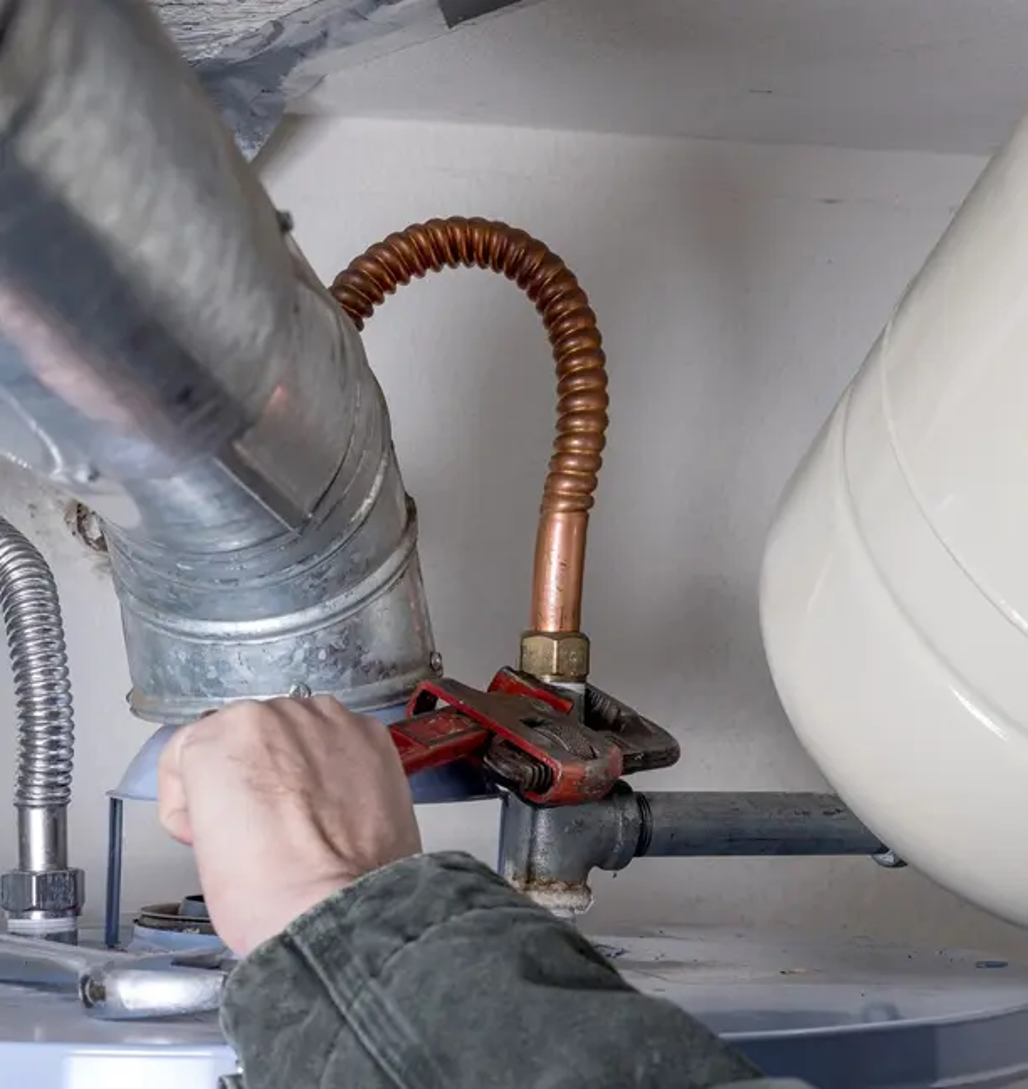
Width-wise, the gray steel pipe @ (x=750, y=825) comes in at 2.8 cm.
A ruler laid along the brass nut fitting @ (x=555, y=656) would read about 3.0 cm.
